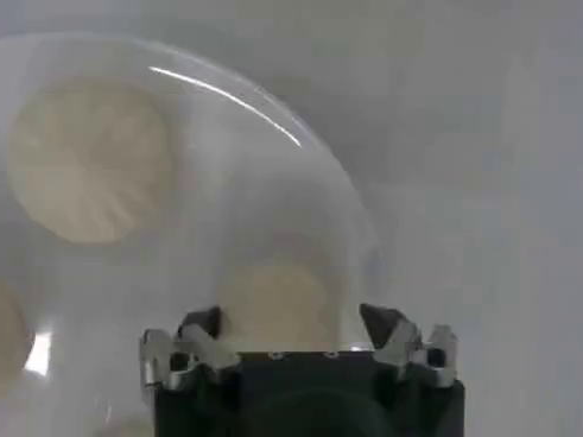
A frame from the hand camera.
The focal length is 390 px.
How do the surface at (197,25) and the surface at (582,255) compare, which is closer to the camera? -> The surface at (197,25)
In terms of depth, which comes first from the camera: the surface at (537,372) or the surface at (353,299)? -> The surface at (353,299)
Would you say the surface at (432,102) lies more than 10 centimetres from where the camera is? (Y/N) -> Y
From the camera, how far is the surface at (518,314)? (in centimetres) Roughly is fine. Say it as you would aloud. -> Twenty-nine centimetres
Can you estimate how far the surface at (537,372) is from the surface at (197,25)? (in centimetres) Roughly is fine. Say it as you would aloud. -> Thirty-four centimetres
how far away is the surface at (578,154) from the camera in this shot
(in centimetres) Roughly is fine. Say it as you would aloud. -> Thirty-one centimetres
